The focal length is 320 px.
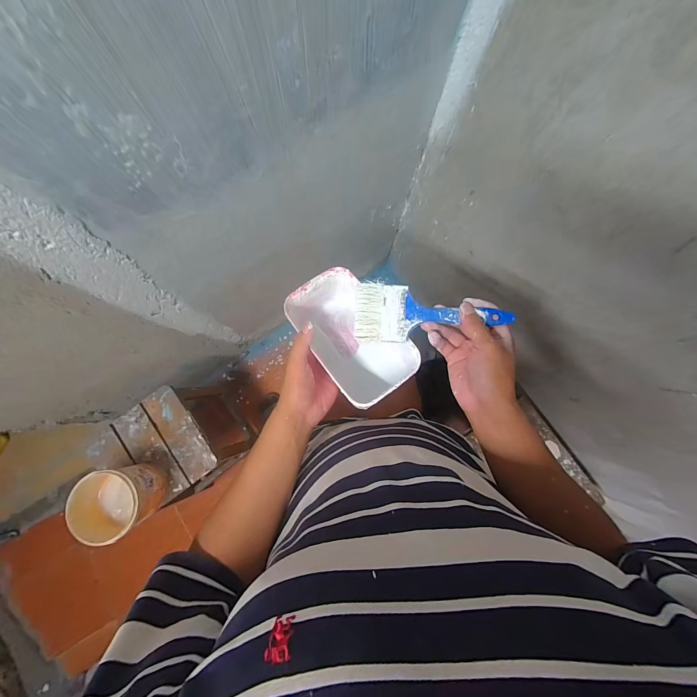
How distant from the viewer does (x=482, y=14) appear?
0.546 metres

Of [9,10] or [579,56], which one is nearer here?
[9,10]

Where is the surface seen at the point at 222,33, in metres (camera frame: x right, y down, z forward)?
(-0.158, -0.395, 0.400)

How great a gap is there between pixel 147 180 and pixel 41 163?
12.9cm

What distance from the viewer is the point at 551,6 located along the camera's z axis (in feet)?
1.510

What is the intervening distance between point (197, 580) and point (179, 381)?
1070 mm

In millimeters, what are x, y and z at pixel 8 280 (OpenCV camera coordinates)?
(-560, -112, 524)

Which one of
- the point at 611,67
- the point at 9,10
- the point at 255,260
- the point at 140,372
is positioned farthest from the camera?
the point at 140,372

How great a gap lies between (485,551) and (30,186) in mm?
667

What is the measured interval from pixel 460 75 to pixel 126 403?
55.26 inches

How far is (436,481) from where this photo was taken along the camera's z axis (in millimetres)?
311

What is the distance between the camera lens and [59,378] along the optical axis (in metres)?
0.887

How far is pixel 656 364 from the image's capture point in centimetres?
65.0

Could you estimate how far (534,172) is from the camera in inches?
24.36

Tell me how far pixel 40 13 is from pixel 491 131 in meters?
0.698

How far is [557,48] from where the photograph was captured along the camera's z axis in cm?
48.1

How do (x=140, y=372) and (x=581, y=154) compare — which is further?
(x=140, y=372)

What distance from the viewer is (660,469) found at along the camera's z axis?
0.815 metres

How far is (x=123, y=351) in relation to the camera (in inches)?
37.73

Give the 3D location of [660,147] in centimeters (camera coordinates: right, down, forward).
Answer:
(43.9, -28.3, 44.8)

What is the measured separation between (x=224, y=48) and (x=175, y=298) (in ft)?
1.871

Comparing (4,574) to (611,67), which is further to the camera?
(4,574)

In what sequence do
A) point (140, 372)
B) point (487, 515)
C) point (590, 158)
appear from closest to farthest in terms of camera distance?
point (487, 515) < point (590, 158) < point (140, 372)
